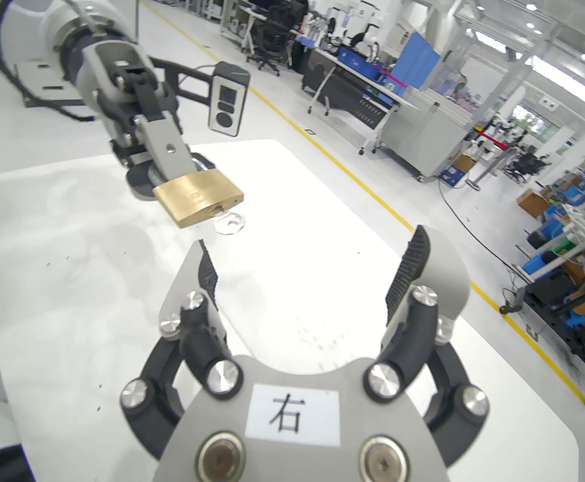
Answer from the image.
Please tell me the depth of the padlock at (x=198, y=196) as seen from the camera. 14.1 cm.
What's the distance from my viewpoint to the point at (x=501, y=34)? 184.1 cm.
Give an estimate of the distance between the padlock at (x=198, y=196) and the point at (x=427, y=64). 678.8 cm.
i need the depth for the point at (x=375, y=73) 233.2 cm.
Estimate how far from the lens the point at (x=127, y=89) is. 14.6 cm.
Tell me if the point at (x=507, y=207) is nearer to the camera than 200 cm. No.
